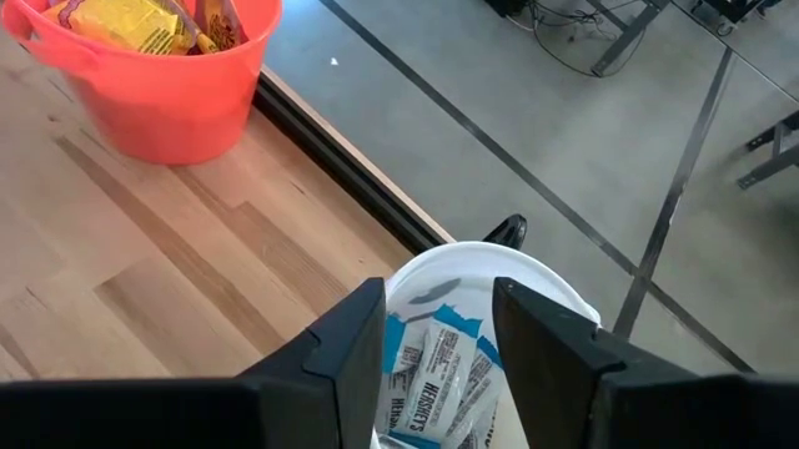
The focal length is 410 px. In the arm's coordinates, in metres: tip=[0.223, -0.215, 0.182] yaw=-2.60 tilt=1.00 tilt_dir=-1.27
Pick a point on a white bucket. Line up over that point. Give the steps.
White bucket: at (499, 255)
Spot straight below the gripper: (321, 411)
Gap right in the picture ≈ 0.075 m
Gap up in the picture ≈ 0.070 m
Picture right, in the arm's axes = (cos(yaw), sin(yaw)) = (cos(-2.60), sin(-2.60)) = (-0.857, -0.516)
Picture up, in the arm's axes = (-sin(yaw), cos(yaw)) = (0.516, -0.857)
Move = gap right * picture right + gap up * picture up = 0.075 * (-0.857, -0.516) + 0.070 * (0.516, -0.857) = (-0.028, -0.099) m
Goal = tip + move = (0.223, -0.215) + (-0.028, -0.099) = (0.195, -0.314) m
Distance to move = sqrt((-0.028)^2 + (-0.099)^2) = 0.103 m
Already lined up (within 0.02 m)? 0.103 >= 0.02, so no
